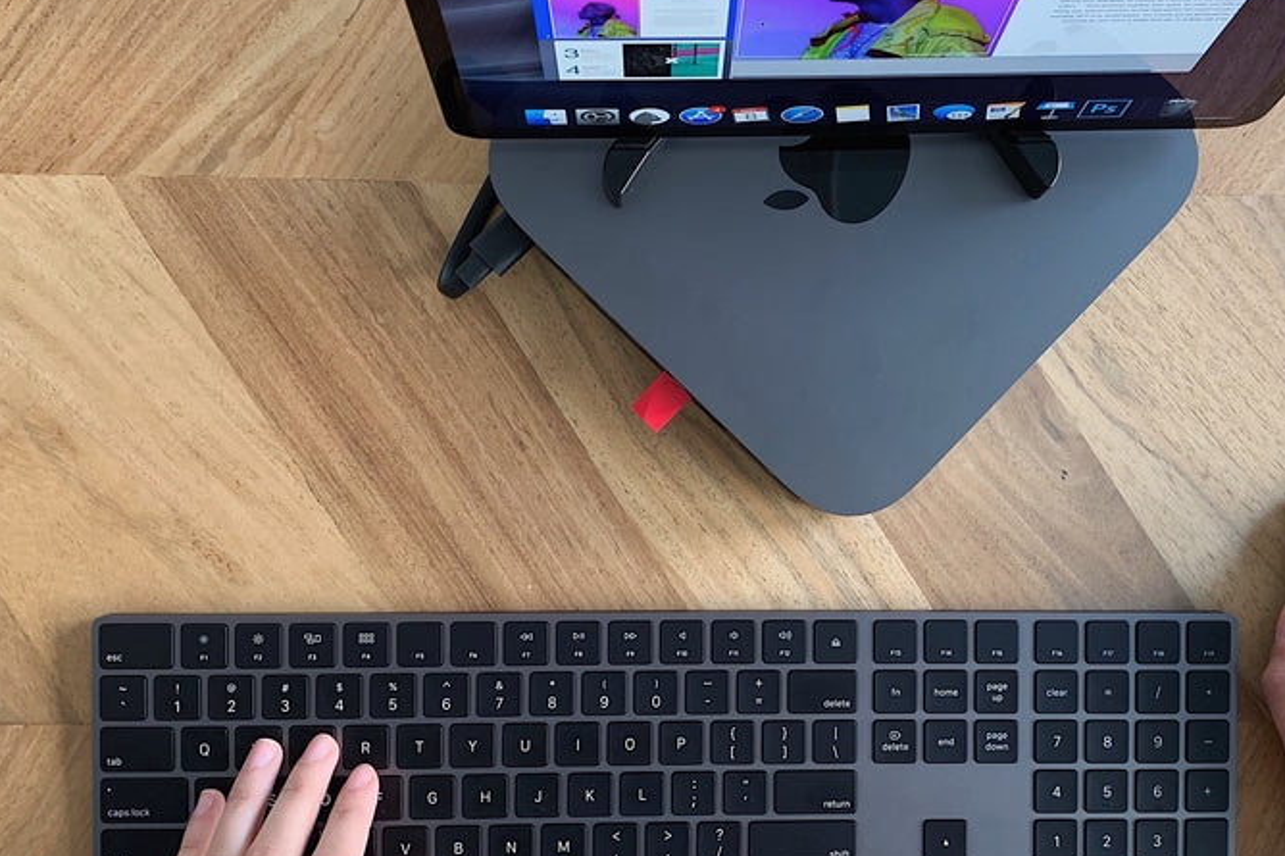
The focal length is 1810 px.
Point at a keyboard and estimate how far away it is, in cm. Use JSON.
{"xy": [699, 762], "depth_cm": 65.0}
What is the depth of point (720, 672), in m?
0.653
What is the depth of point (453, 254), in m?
0.648
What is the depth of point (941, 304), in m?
0.647
